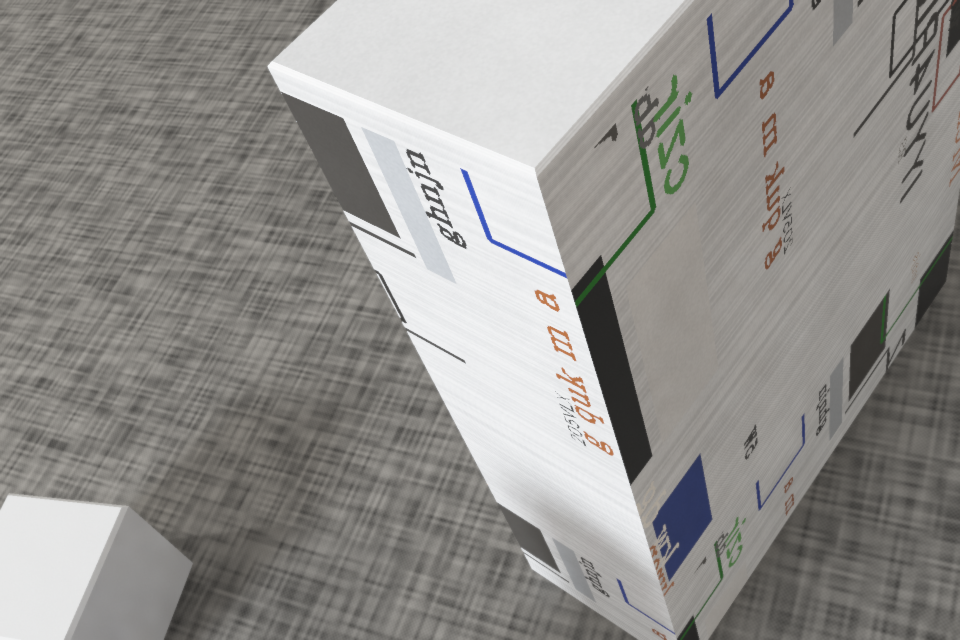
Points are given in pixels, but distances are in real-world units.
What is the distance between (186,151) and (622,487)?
0.36 metres

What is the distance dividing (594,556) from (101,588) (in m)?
0.16

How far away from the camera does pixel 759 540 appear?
318 millimetres

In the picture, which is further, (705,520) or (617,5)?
(705,520)

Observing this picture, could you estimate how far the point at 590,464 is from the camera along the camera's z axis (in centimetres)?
22.8

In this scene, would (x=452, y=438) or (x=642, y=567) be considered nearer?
(x=642, y=567)

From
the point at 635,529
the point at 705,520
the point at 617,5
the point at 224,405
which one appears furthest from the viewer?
the point at 224,405

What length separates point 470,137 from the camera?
0.16 metres

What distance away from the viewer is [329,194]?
47.5 centimetres

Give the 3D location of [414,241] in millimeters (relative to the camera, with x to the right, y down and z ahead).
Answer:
(-12, -14, 197)

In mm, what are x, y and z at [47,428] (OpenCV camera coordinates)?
(-176, 44, 435)

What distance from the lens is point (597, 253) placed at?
0.17 m

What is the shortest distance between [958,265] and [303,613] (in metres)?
0.25

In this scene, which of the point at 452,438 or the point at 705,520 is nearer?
the point at 705,520

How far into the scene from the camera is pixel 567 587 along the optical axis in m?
0.33

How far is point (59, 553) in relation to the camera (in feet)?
1.11

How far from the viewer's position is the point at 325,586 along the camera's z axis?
1.185 ft

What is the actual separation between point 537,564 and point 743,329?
0.13 meters

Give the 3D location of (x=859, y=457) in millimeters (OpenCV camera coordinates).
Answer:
(121, 44, 340)

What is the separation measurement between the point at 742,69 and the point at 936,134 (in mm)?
131

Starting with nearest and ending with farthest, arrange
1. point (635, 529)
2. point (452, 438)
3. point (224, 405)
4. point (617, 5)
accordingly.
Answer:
point (617, 5) → point (635, 529) → point (452, 438) → point (224, 405)

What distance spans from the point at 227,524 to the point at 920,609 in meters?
0.23

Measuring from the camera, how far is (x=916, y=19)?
24.2 centimetres
